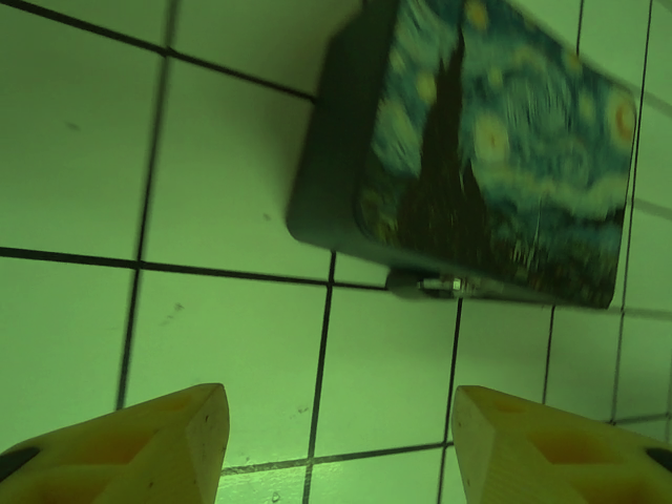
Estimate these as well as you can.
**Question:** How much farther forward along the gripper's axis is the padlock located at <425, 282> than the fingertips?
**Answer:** 0.126 metres

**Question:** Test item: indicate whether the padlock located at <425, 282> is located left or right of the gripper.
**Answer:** right

